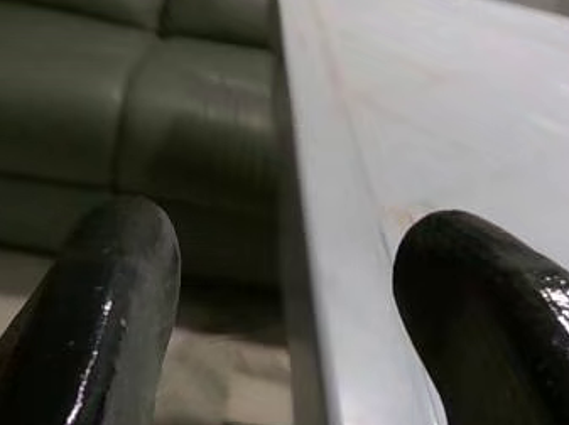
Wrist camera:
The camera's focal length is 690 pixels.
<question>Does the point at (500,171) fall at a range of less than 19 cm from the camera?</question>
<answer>nope</answer>
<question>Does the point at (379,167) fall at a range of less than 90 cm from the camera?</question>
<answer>yep</answer>
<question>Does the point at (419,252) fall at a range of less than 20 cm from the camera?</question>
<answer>yep</answer>
